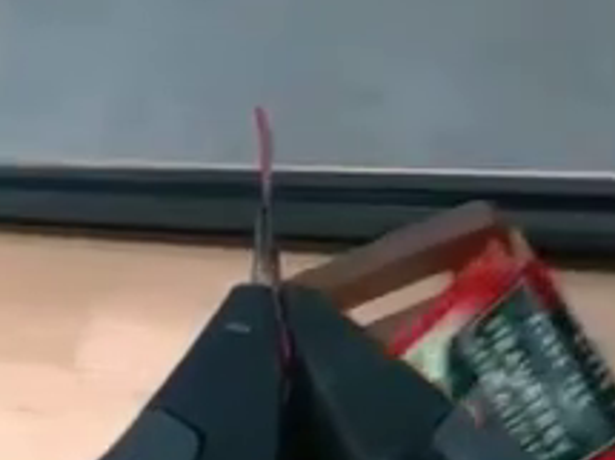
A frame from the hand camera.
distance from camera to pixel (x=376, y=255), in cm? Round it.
roughly 24 centimeters

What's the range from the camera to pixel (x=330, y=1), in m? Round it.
roughly 1.76 meters

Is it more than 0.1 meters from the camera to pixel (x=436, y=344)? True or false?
true

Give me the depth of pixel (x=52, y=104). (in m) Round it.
roughly 1.81 meters

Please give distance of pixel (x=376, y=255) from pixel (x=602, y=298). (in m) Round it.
roughly 0.08 meters

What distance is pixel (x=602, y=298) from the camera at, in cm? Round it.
roughly 28 centimeters

